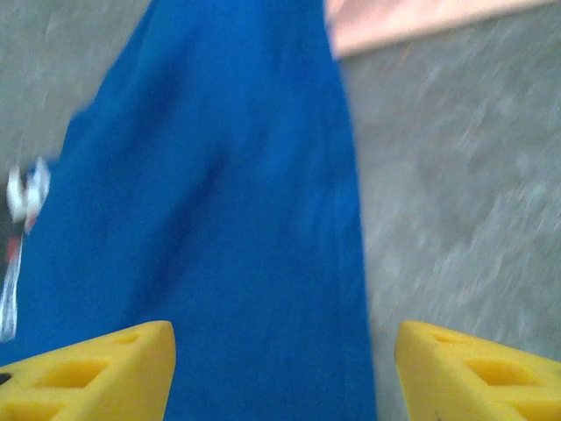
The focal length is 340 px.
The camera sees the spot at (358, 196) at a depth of 22 cm.
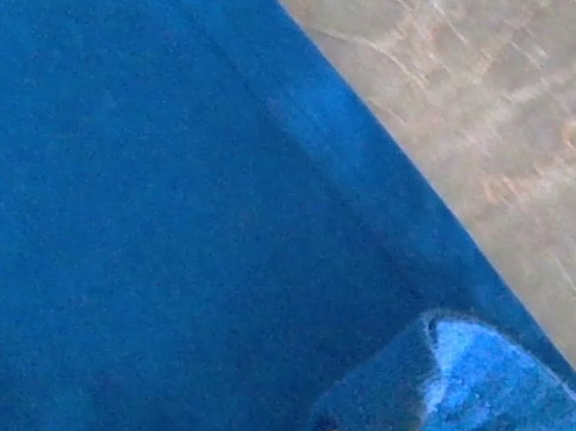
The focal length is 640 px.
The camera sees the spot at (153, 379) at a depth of 15 cm.
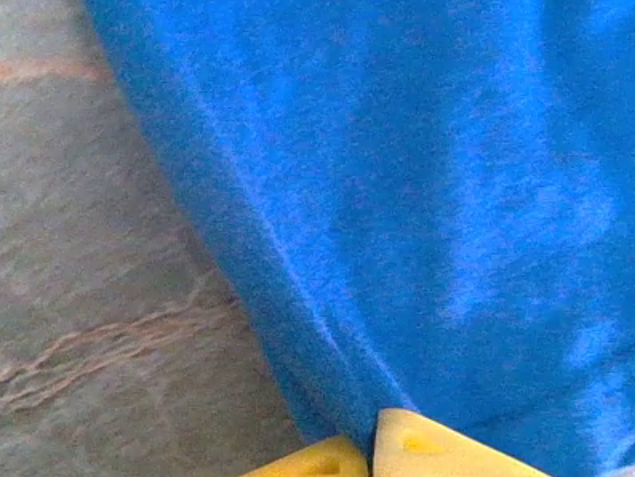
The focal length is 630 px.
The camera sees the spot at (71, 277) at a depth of 10 cm.
